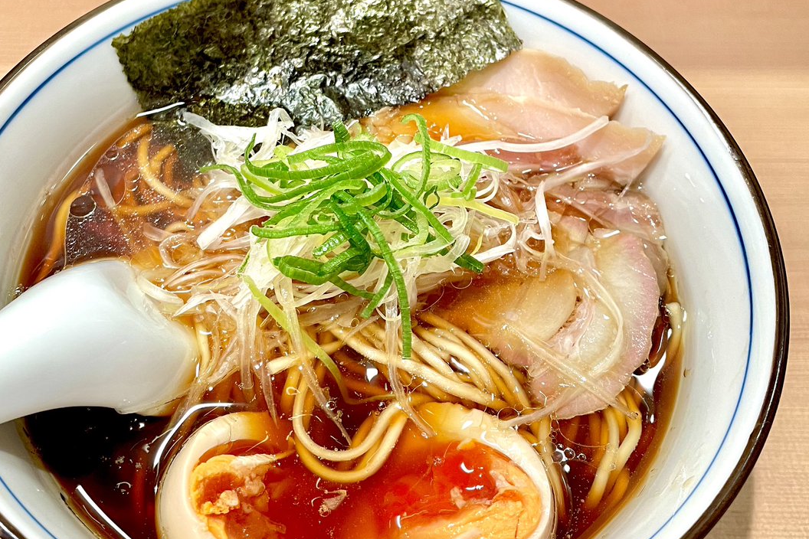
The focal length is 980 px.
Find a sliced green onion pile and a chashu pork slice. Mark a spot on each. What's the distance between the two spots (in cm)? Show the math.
Sliced green onion pile: pixel (364, 210), depth ≈ 23.1 cm
Chashu pork slice: pixel (528, 128), depth ≈ 27.2 cm
Difference in the image plane ≈ 5.4 cm
Depth difference = 27.2 − 23.1 = 4.1 cm
Straight-line distance = √(difference in the image plane² + depth difference²) = √(5.4² + 4.1²) = 6.8 cm
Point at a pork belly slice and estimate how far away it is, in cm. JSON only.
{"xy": [544, 83], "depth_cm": 26.5}
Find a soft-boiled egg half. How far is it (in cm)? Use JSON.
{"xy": [450, 513], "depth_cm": 22.6}
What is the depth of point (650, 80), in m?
0.24
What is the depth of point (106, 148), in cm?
28.0
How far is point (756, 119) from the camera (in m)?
0.31
